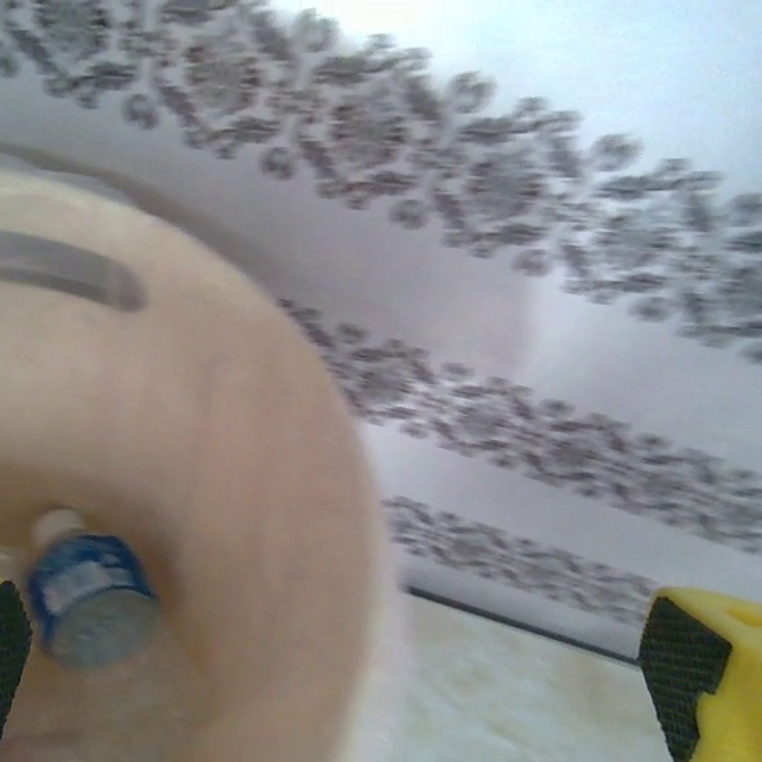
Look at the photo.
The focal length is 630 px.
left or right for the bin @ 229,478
For the bin @ 229,478, it's left.
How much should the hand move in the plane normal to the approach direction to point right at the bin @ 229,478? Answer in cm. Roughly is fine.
Move 5 centimetres left and 9 centimetres down.
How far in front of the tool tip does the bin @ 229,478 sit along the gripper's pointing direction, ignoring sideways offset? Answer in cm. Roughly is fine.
16 centimetres along the approach axis.
